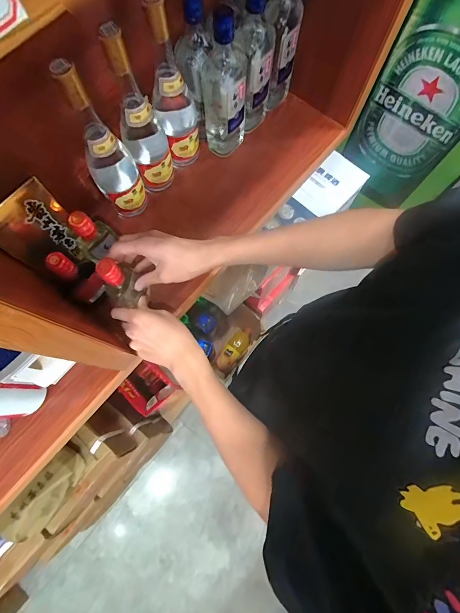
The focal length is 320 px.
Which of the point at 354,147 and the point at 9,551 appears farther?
the point at 354,147

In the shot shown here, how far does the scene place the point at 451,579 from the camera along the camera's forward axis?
16.2 cm

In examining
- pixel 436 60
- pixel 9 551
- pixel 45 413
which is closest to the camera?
pixel 45 413

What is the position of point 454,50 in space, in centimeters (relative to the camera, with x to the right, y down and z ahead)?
(64.5, -73.6, 91.9)

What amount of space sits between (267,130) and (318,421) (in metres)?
0.585

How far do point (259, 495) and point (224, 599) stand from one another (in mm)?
1371

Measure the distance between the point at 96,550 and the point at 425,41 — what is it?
90.07 inches

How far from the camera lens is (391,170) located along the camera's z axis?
1.346 metres

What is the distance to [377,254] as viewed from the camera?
42.4 cm

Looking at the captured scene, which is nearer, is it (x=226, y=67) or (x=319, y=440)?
(x=319, y=440)

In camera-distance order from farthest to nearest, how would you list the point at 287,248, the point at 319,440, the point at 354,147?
the point at 354,147
the point at 287,248
the point at 319,440

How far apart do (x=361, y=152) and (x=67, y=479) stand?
1547mm

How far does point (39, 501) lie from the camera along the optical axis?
2.299 feet

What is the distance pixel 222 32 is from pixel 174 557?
1.776 metres

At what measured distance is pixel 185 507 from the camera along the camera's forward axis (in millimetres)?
1465

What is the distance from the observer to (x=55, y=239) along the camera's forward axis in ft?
1.493

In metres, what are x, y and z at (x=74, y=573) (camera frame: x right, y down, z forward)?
(-0.657, 1.132, 1.351)

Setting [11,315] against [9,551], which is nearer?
[11,315]

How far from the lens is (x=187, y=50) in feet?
1.687

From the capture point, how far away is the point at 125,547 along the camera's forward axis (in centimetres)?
137.5

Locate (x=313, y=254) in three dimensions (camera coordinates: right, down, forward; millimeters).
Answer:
(115, -71, 439)

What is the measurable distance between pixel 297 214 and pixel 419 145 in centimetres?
59.5

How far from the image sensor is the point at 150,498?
57.45 inches
